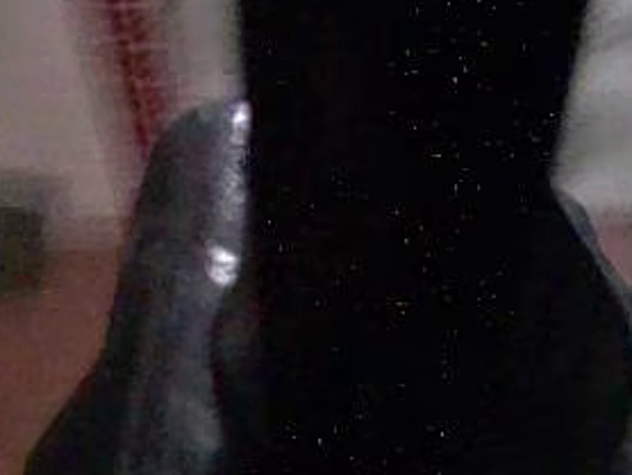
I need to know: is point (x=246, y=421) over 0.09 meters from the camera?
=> Nope.
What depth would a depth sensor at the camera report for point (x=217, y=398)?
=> Approx. 0.06 meters.
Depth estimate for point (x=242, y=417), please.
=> Approx. 0.06 meters.
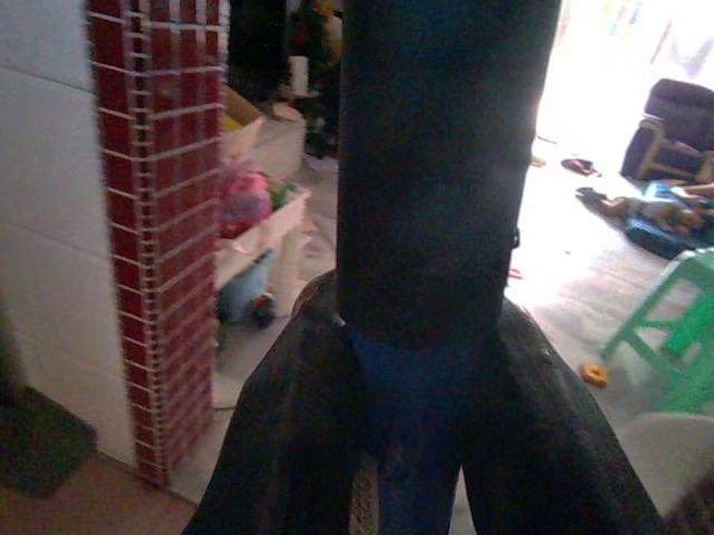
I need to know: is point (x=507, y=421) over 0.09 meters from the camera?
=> Nope.
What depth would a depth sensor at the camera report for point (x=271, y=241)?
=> Approx. 1.10 meters.
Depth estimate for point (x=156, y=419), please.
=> Approx. 0.77 meters.
